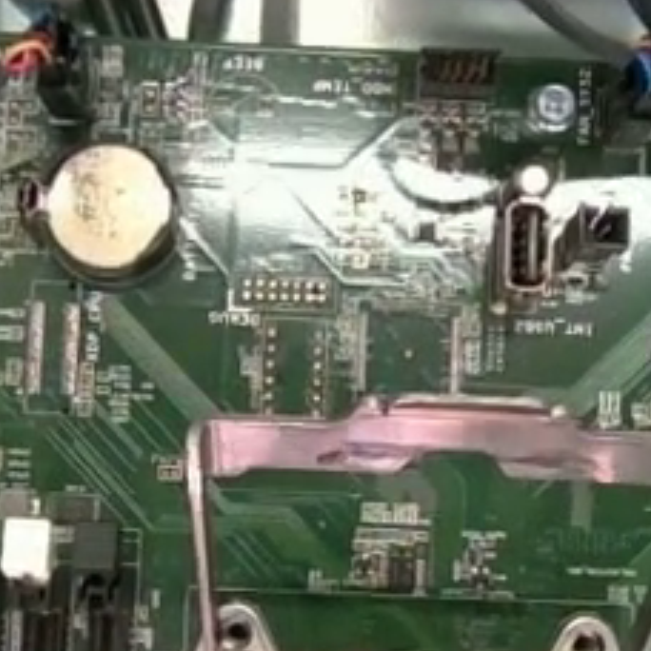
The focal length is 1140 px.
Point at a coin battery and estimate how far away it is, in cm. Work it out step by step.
Pixel: (107, 212)
Edge pixels: (69, 155), (141, 282)
Apparent size = √((141 − 69)² + (282 − 155)²) = 146 px
Actual size ≈ 2.2 cm
Distance = focal length × actual size ÷ apparent size = 1140 × 2.2 ÷ 146 = 17.2 cm
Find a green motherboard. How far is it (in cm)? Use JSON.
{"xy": [378, 212], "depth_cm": 18.4}
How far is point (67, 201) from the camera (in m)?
0.177
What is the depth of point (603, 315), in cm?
18.4
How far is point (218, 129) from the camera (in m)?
0.184
